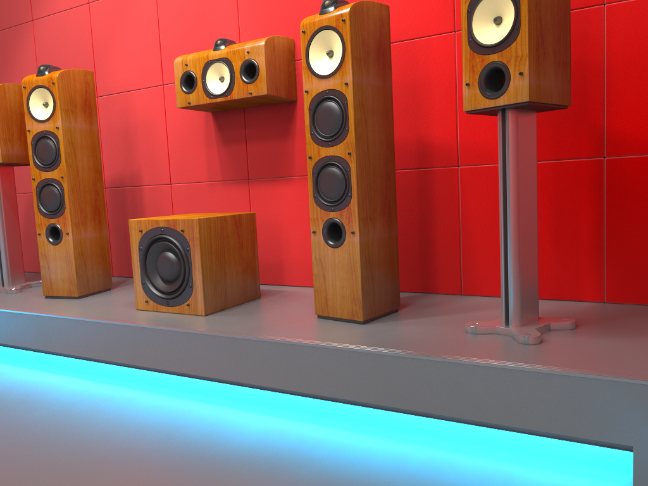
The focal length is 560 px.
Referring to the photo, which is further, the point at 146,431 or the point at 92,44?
the point at 92,44

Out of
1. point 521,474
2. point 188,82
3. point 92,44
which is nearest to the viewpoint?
point 521,474

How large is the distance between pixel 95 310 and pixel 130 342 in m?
0.36

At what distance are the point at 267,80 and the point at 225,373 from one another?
117 centimetres

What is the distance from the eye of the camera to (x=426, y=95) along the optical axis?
2.17 m

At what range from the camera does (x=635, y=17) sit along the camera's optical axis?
1810mm

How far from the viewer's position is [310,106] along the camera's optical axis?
1848mm

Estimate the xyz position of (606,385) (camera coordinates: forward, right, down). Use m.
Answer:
(1.24, 0.63, 0.32)

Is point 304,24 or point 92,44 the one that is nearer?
point 304,24

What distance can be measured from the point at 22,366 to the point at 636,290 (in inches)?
95.7

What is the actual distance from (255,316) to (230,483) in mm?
734

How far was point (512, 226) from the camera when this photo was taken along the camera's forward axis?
5.17 feet

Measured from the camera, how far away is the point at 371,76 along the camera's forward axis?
1811mm

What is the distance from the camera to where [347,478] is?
135 centimetres

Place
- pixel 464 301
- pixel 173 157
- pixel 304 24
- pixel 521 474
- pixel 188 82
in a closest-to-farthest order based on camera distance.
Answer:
1. pixel 521 474
2. pixel 304 24
3. pixel 464 301
4. pixel 188 82
5. pixel 173 157

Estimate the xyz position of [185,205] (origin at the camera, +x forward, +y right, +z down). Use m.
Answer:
(2.85, -0.70, -0.19)

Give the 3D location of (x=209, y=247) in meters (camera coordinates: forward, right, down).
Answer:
(2.07, -0.42, 0.02)

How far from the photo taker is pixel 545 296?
2042 millimetres

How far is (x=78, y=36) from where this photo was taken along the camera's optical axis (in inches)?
122

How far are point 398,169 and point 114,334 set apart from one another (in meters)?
1.26

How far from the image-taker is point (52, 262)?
2.55 metres

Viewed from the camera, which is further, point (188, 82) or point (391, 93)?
point (188, 82)

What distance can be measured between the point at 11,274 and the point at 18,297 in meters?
0.26
